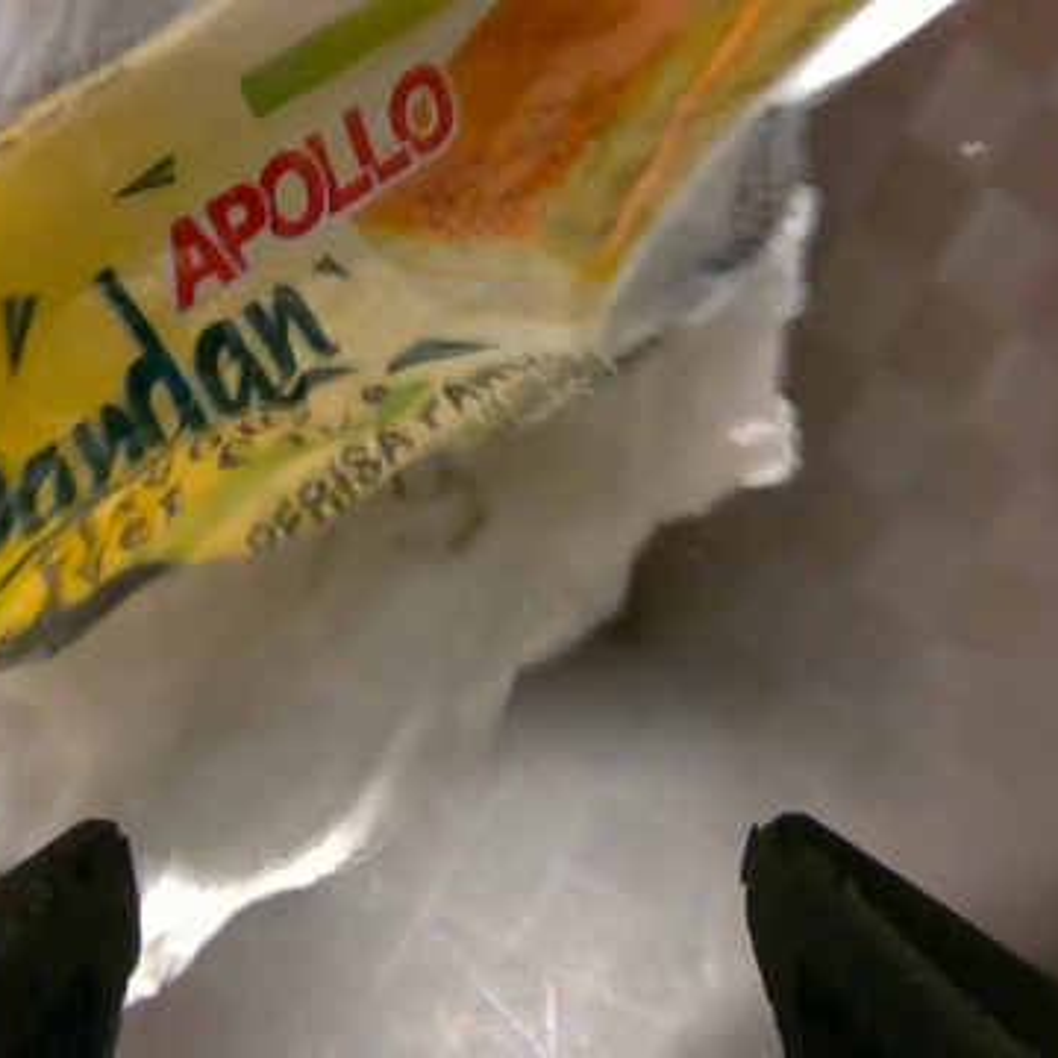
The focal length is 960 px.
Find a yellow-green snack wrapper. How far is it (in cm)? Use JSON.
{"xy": [257, 277], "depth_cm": 8.8}
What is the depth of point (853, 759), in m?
0.124
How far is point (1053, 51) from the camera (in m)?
0.113
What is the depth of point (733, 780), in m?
0.124
